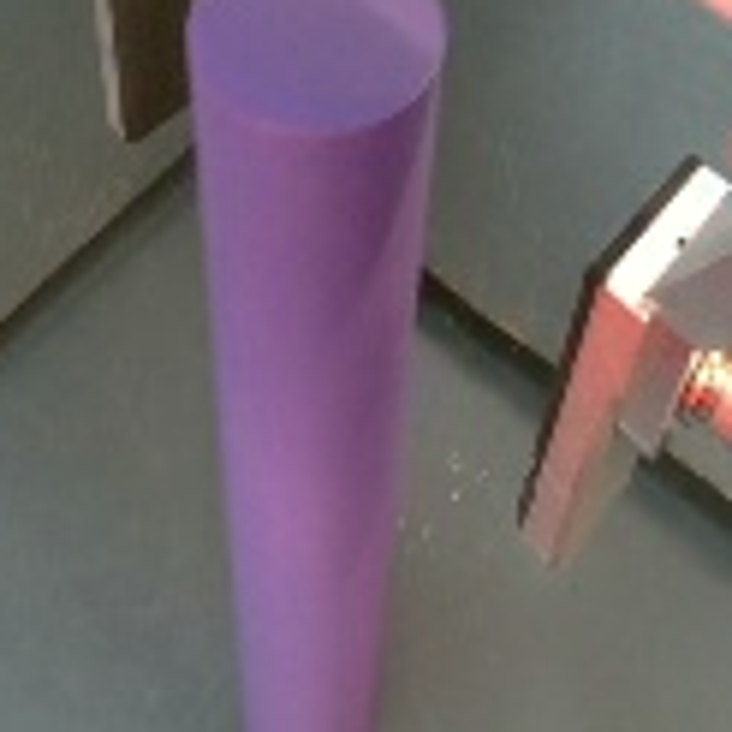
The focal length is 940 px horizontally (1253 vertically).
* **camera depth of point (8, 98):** 28.2 centimetres.
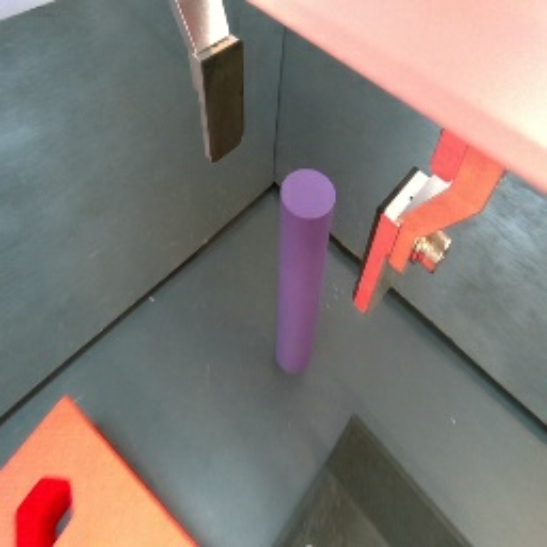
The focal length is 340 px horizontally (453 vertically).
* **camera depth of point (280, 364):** 30.5 centimetres.
